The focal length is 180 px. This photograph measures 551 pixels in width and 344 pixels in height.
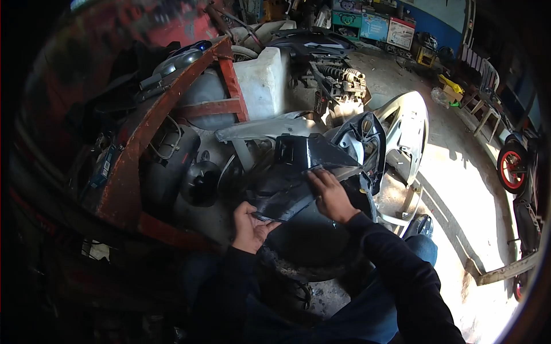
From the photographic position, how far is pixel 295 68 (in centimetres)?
131.9

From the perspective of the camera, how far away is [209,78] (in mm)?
812

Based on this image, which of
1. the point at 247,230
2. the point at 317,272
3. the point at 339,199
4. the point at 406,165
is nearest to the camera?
the point at 247,230

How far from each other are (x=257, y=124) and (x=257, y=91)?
219mm

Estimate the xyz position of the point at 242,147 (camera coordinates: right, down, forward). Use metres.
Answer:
(-0.161, -0.131, 0.760)

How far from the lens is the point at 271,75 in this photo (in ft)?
2.566

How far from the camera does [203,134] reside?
113.8 centimetres

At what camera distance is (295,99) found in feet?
4.097

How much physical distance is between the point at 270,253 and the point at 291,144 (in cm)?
36.6

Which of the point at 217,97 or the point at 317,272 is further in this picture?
the point at 217,97

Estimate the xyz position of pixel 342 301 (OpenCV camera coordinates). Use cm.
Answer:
(28.9, 56.6, 62.4)

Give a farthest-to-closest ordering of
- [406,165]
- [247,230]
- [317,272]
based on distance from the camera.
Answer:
1. [406,165]
2. [317,272]
3. [247,230]

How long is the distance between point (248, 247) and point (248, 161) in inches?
18.80

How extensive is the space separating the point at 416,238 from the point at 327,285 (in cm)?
51.0

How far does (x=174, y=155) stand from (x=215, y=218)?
38.3 centimetres

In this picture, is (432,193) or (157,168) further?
(432,193)

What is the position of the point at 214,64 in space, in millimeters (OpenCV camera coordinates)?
(-336, -592, 744)

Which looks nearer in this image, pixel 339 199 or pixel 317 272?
pixel 339 199

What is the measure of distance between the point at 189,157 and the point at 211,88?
16.34 inches

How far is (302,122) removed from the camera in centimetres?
89.4

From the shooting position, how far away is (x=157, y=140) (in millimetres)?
700

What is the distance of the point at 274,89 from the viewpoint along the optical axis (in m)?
0.856

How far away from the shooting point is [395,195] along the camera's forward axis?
2.746 ft
